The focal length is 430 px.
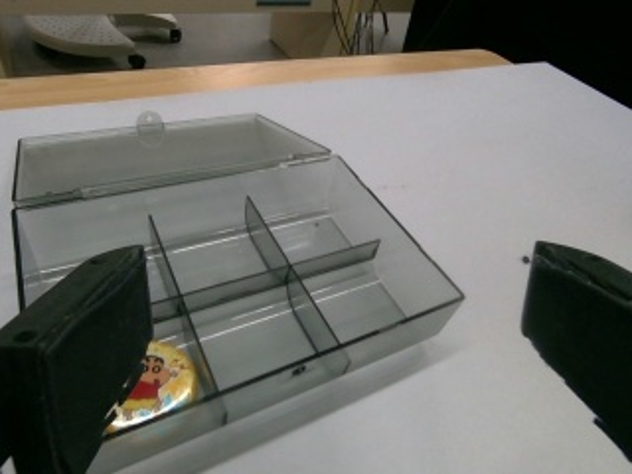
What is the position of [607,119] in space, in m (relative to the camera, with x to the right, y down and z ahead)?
(0.342, -0.138, 0.520)

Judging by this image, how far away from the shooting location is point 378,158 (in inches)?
14.37

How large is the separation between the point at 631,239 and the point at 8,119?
1.618ft

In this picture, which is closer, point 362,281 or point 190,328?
point 190,328

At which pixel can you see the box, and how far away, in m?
(348, 297), 0.249 m

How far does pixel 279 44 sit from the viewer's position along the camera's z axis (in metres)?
2.028

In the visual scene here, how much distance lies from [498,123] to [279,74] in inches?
9.50

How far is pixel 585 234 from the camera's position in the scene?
34.4 cm

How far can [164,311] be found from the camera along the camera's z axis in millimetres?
204

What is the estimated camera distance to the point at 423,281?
8.96 inches

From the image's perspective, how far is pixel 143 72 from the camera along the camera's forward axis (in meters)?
0.437

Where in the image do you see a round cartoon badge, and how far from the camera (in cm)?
(155, 380), 18.6 cm

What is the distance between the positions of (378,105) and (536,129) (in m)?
0.174

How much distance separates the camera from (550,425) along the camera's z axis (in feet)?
0.718

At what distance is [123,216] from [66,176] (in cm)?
8.1

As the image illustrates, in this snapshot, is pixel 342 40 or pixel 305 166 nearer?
pixel 305 166

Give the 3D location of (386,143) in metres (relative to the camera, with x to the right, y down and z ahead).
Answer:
(0.062, -0.083, 0.385)

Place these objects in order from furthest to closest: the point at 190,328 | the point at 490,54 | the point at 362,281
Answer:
the point at 490,54 → the point at 362,281 → the point at 190,328

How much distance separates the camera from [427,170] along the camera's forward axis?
1.200ft
